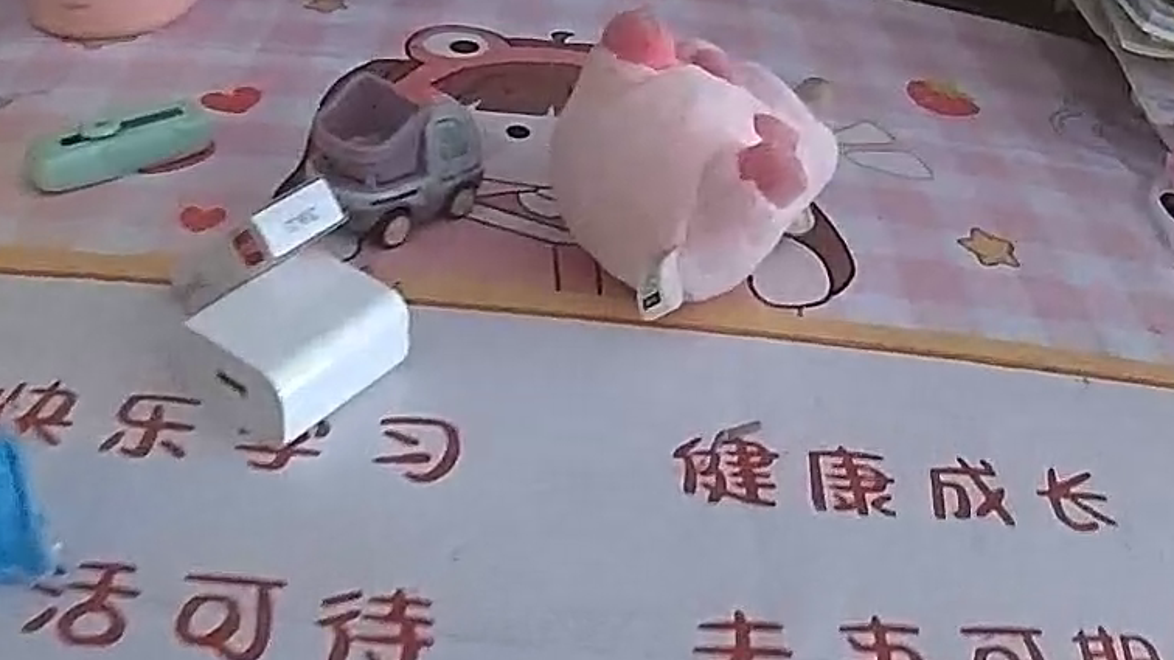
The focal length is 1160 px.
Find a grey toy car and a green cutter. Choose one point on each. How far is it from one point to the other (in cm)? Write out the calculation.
Grey toy car: at (396, 159), depth ≈ 36.8 cm
Green cutter: at (118, 143), depth ≈ 40.0 cm
Gap across the image ≈ 10.7 cm
Depth gap = 40.0 - 36.8 = 3.2 cm
Distance = √(gap across the image² + depth gap²) = √(10.7² + 3.2²) = 11.2 cm
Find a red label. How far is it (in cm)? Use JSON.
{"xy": [275, 233], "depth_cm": 31.4}
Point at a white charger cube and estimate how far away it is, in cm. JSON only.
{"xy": [295, 334], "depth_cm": 30.6}
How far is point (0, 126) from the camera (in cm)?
43.2
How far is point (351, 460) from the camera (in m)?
0.311
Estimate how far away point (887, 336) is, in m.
0.375
